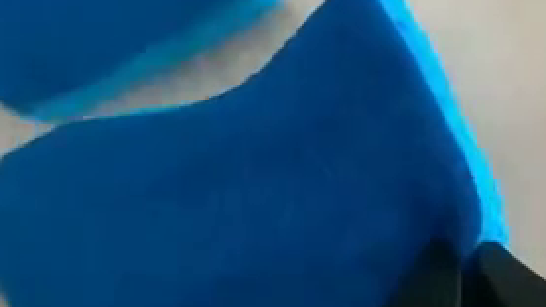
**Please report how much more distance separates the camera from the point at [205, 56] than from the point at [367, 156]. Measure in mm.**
About 40 mm.

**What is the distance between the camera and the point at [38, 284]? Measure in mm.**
About 148 mm.

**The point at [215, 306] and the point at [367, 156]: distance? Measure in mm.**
About 46 mm.

